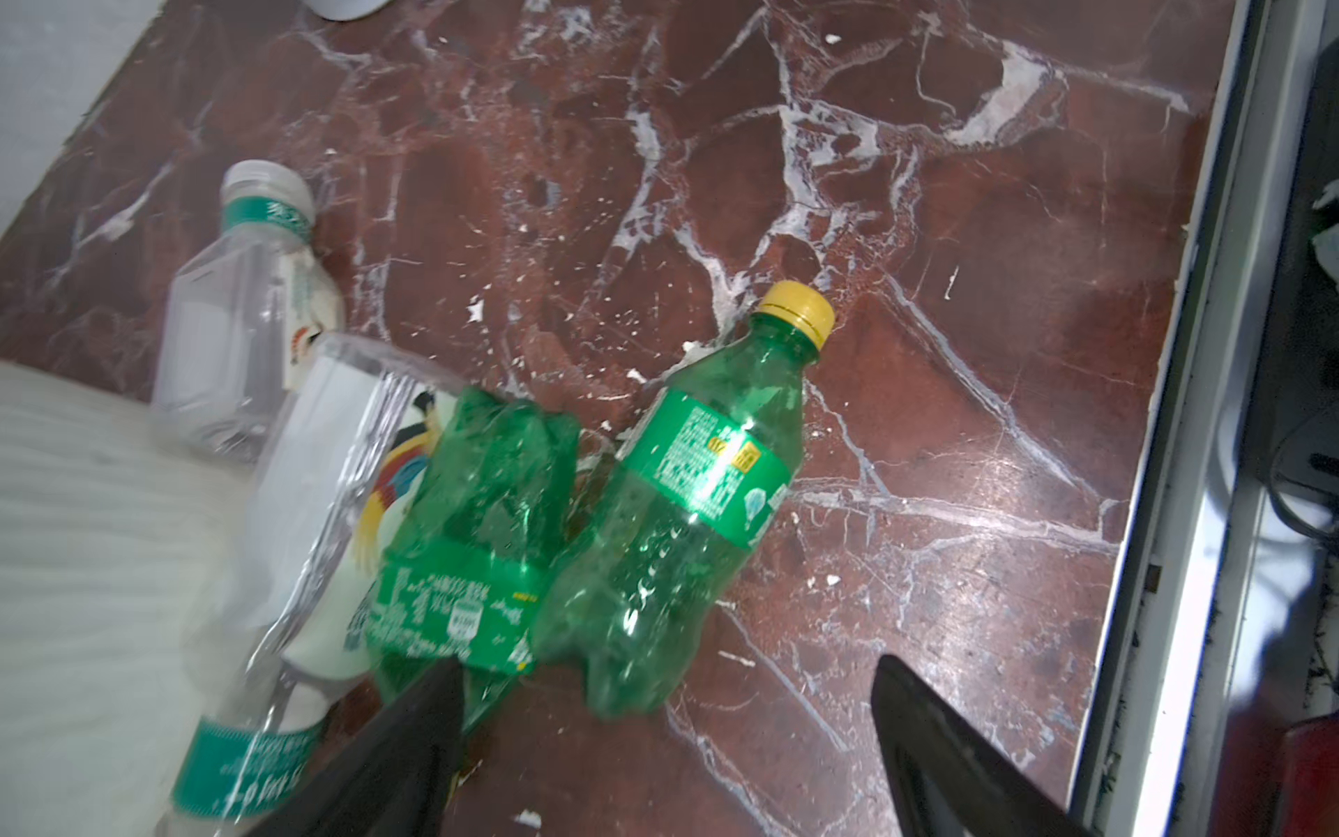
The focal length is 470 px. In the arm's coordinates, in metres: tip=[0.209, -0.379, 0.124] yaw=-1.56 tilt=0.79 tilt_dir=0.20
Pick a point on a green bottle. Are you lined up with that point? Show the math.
Green bottle: at (687, 478)
Going straight down, the gripper lands at: (702, 640)
Error right in the picture ≈ 0.000 m
Error up in the picture ≈ 0.048 m
Picture right, in the arm's axes = (cos(yaw), sin(yaw)) = (cos(-1.56), sin(-1.56)) = (0.011, -1.000)
Picture up, in the arm's axes = (-sin(yaw), cos(yaw)) = (1.000, 0.011)
Move = error right × picture right + error up × picture up = 0.000 × (0.011, -1.000) + 0.048 × (1.000, 0.011) = (0.048, 0.001) m
Goal = tip + move = (0.209, -0.379) + (0.048, 0.001) = (0.257, -0.378) m
Distance to move = √(0.048² + 0.001²) = 0.048 m
Lined up (within 0.02 m)? 0.048 ≥ 0.02, so no
